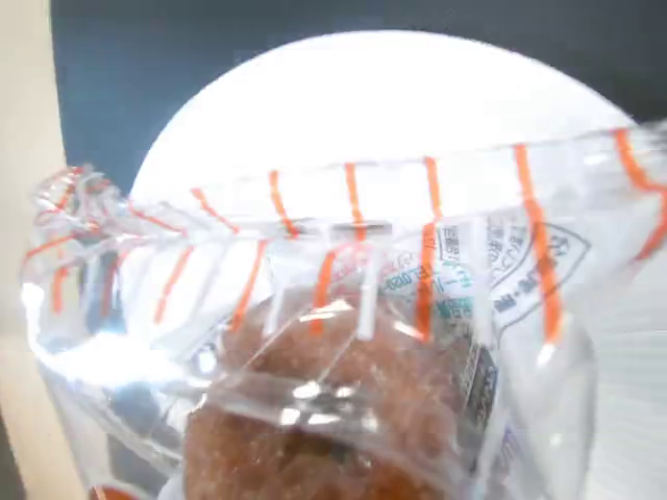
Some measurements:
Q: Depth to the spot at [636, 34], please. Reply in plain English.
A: The range from the camera to the spot at [636, 34] is 122 millimeters.
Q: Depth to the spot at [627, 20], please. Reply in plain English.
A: The range from the camera to the spot at [627, 20] is 121 millimeters.
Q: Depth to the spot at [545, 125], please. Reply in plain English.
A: The range from the camera to the spot at [545, 125] is 139 millimeters.
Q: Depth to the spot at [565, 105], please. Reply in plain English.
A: The range from the camera to the spot at [565, 105] is 134 millimeters.
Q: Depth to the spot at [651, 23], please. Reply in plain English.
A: The range from the camera to the spot at [651, 23] is 118 millimeters.
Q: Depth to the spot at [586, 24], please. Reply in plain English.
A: The range from the camera to the spot at [586, 24] is 126 millimeters.
